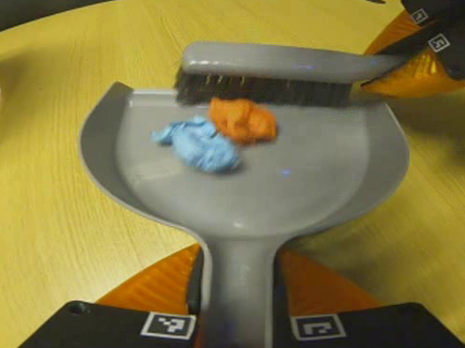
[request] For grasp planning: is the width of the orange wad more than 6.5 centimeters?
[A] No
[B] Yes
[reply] A
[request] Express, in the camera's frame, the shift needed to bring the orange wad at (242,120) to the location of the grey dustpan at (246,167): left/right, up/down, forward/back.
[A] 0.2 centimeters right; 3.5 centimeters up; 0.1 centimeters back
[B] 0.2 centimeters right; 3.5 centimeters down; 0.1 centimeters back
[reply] B
